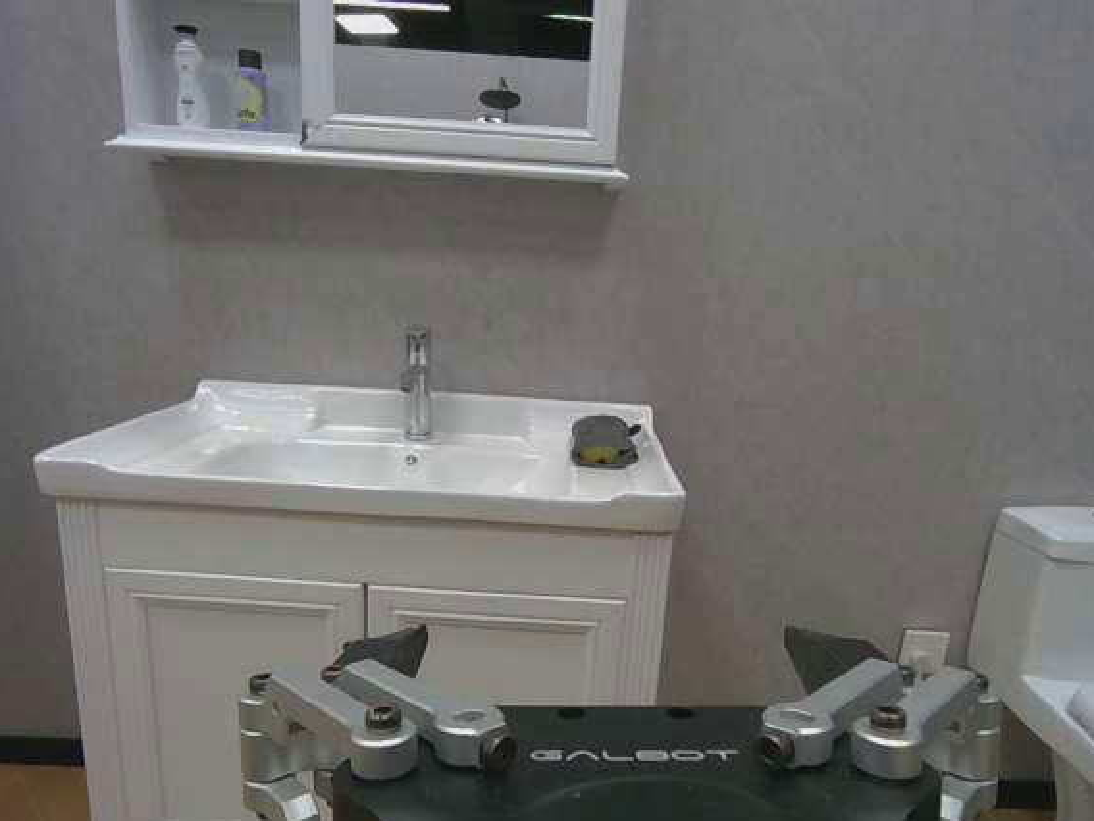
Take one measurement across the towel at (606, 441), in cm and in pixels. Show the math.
True size ≈ 10.3 cm
Edge pixels: (570, 438), (636, 444)
Size in pixels = √((636 − 570)² + (444 − 438)²) = 66 px
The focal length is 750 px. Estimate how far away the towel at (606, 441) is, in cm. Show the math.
Depth = focal length × true size / size in pixels = 750 × 10.3 / 66 = 117.0 cm
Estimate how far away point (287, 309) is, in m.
1.33
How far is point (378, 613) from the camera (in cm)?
96.7
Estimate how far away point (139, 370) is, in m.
1.35
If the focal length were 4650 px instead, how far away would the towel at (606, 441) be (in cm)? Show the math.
Depth = focal length × true size / size in pixels = 4650 × 10.3 / 66 = 725.7 cm
